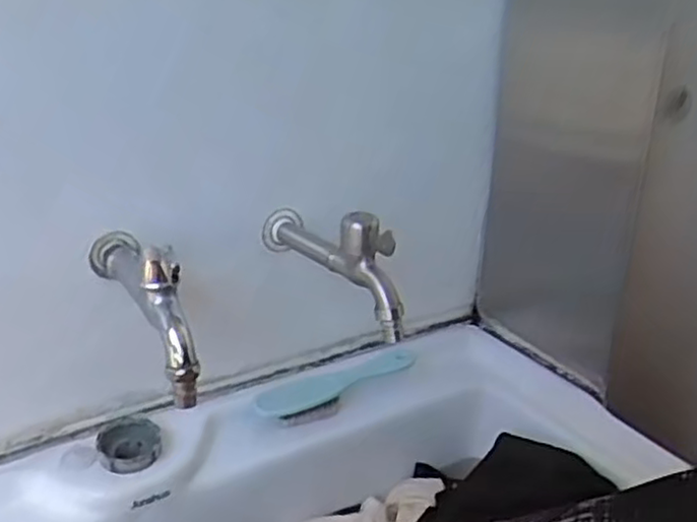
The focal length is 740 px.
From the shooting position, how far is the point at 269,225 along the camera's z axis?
2.190 feet

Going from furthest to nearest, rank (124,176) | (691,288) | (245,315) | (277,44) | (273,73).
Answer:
(691,288) → (124,176) → (245,315) → (273,73) → (277,44)

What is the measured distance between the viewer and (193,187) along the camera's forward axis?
2.551 ft

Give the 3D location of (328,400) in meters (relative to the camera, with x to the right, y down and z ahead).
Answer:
(-0.019, 0.132, 0.693)

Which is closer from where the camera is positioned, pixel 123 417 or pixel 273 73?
pixel 273 73

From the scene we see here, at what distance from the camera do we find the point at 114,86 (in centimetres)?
64.9

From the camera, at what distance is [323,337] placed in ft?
2.41

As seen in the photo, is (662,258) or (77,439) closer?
(77,439)

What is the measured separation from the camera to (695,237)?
81.9 cm

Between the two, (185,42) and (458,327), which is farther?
(458,327)

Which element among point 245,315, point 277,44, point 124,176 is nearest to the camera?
point 277,44

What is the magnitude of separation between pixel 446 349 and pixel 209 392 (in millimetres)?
255

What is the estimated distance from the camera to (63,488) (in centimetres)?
56.6

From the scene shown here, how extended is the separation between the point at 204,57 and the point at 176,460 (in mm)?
321

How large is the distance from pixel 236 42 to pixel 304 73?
0.192 feet

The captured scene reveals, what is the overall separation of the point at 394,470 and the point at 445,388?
0.316 feet

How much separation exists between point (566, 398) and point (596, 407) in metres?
0.03

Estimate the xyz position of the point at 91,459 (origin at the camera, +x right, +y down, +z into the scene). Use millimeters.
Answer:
(-203, 157, 582)

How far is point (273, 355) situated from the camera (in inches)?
27.98

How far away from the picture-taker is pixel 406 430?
71.1 centimetres

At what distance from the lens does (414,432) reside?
2.354 feet

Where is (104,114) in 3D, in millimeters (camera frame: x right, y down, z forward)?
(-231, -139, 695)

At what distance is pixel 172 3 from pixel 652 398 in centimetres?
76.3
